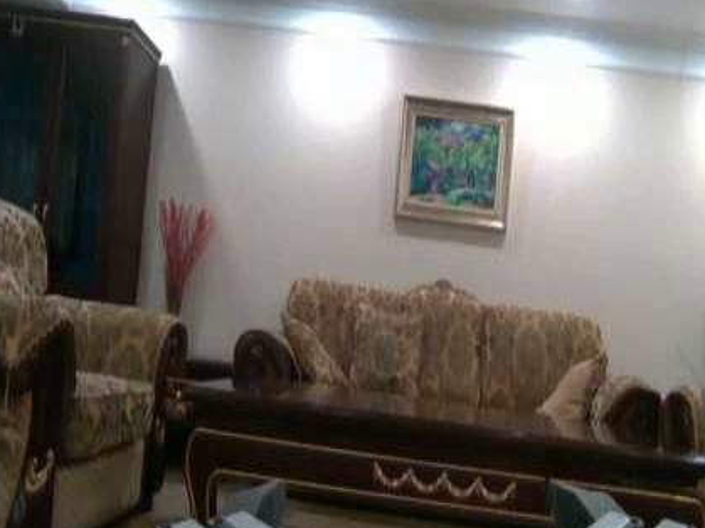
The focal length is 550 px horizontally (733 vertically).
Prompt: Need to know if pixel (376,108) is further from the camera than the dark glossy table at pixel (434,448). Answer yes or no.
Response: Yes

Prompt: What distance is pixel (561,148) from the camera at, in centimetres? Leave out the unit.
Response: 373.4

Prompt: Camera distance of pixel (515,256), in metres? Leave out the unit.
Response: 3.703

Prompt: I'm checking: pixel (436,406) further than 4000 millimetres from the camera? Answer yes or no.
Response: No

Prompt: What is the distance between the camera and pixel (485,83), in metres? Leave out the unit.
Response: 3.836

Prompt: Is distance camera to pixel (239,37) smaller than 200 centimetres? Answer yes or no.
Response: No

